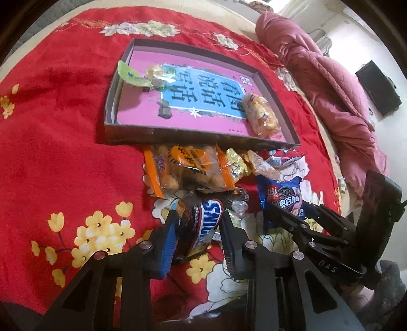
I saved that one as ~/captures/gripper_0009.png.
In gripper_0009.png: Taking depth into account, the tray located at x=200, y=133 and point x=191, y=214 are 9.3 cm apart.
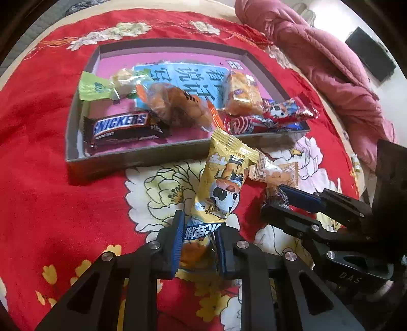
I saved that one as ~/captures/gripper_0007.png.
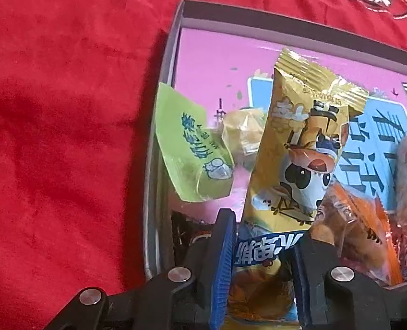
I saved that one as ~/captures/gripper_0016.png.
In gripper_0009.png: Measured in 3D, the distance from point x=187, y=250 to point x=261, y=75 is 39.0 cm.
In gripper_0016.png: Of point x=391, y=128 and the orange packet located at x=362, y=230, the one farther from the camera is point x=391, y=128.
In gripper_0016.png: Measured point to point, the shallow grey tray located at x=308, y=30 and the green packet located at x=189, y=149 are 16.8 cm apart.
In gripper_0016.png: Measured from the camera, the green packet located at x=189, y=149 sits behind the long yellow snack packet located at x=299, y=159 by 6.3 cm.
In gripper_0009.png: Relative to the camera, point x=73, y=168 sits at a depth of 11.4 cm.
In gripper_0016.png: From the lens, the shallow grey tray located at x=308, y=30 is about 23.4 cm away.
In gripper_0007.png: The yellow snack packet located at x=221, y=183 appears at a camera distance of 10.2 cm.
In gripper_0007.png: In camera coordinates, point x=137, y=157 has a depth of 11.5 cm.
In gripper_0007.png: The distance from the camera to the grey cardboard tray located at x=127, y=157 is 11.2 cm.
